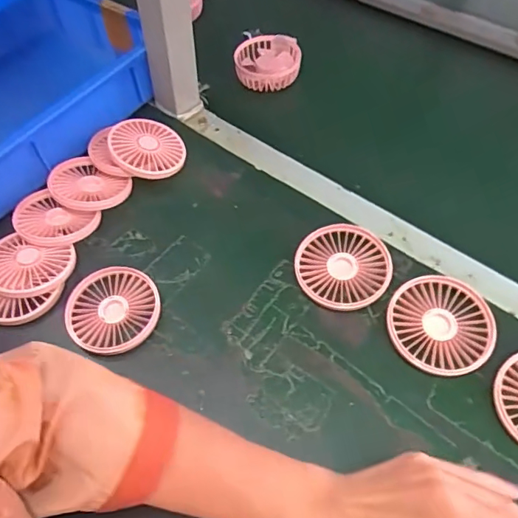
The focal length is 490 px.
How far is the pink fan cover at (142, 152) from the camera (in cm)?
55.5
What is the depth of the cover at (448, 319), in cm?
43.0
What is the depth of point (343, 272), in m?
0.455
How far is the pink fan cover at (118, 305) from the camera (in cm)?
46.4
